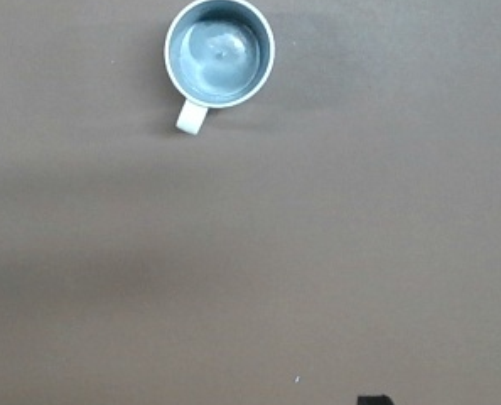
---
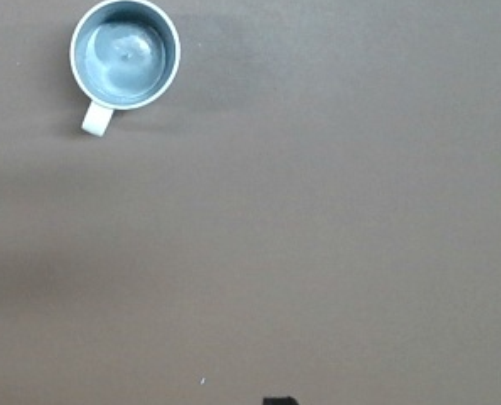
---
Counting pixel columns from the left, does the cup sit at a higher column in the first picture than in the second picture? yes
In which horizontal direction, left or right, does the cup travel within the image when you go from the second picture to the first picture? right
